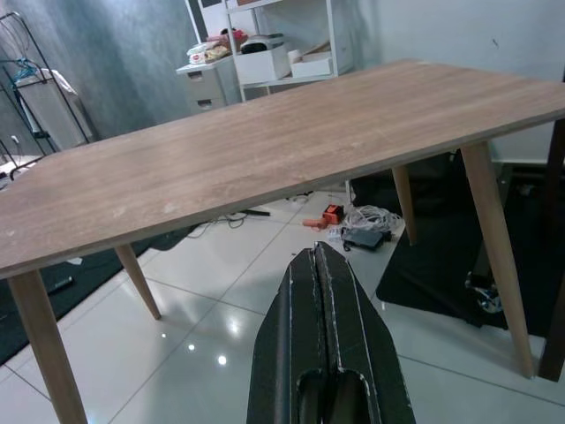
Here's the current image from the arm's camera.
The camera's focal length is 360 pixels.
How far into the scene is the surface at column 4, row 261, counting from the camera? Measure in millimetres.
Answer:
514mm.
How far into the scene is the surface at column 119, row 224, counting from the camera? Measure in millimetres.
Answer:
521mm.
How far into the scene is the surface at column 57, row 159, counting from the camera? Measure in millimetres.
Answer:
972mm.
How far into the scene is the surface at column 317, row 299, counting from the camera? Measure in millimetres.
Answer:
83mm.
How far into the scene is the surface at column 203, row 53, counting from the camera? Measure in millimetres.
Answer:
1752mm.
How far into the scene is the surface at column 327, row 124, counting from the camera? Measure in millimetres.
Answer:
686mm.
